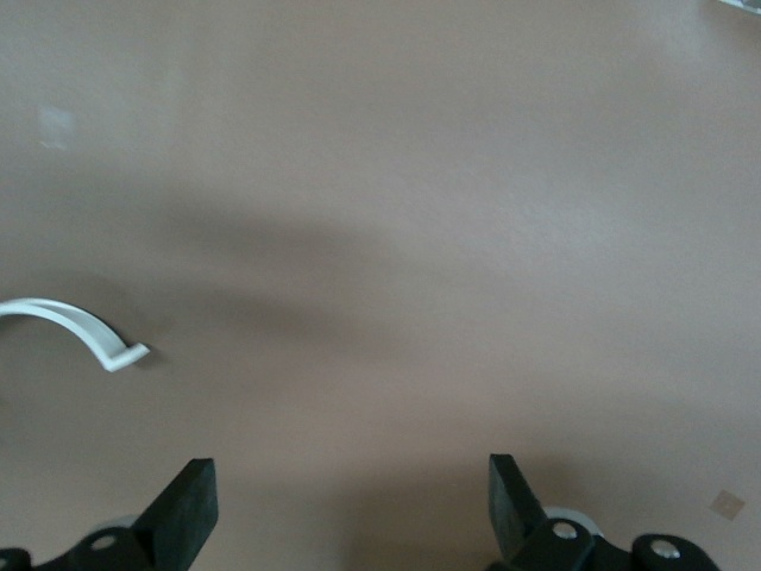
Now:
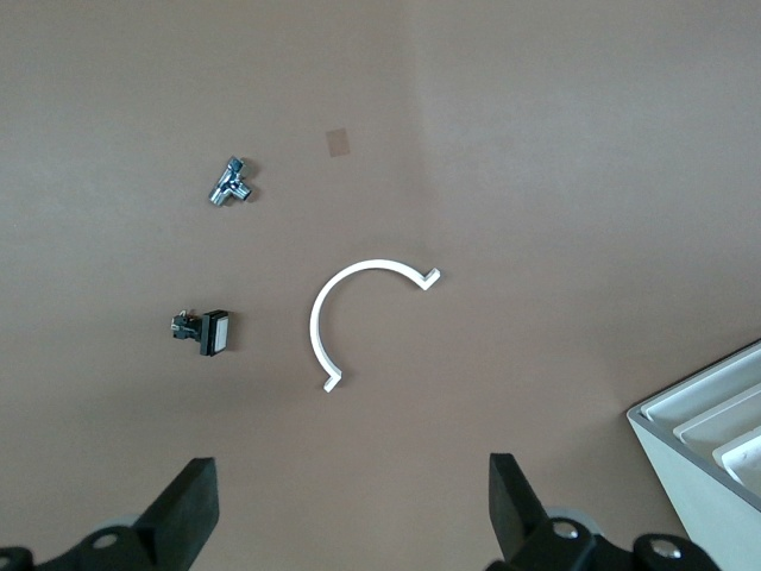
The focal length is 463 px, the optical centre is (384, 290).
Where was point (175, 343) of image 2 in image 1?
out of view
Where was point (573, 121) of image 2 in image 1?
[390, 221]
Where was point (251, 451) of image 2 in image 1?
out of view
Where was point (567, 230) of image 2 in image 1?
[338, 357]
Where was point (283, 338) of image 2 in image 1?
out of view
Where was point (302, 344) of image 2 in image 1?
out of view
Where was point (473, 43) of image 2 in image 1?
[287, 65]
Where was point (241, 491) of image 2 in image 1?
out of view
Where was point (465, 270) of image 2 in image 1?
[185, 360]
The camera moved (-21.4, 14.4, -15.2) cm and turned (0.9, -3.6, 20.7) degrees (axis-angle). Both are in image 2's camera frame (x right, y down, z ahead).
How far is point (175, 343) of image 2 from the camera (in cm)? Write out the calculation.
Same point in image 1: out of view, so can't triangulate
Depth ~ 56.5 cm
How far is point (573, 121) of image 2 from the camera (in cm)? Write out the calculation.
Same point in image 1: (390, 221)
Lens distortion: small
With the camera's turn undone = (390, 221) rotated by (-0.9, 3.6, -20.7) degrees = (395, 225)
Shift in x = 395 - 573 = -178 px
Pixels from centre = 395 - 384 = 11 px
Depth = (focal length * move right - pixels from centre * move ahead) / shift = (463 * (-21.4) - 11 * (-15.2)) / (-178) = (-9908.2 - (-167.2)) / (-178) = -9741 / (-178) = 54.7 cm
